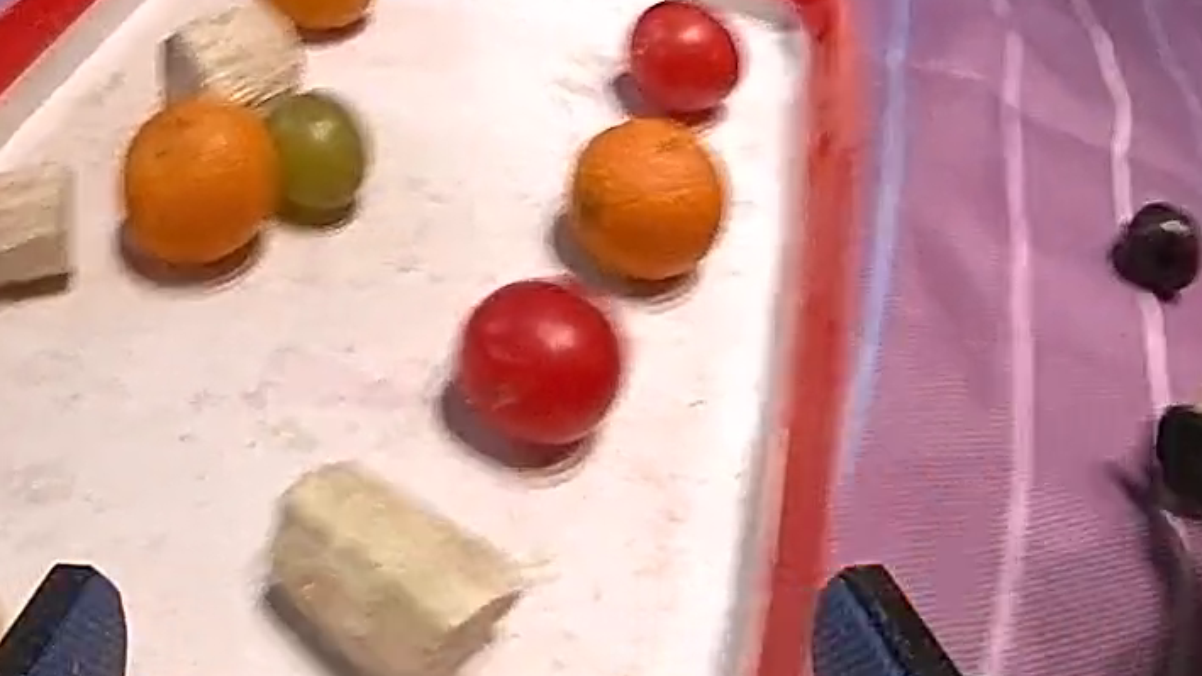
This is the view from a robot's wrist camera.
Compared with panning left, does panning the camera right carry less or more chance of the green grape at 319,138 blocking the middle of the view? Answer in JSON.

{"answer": "less"}

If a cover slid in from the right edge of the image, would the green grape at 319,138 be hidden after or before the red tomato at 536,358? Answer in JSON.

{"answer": "after"}

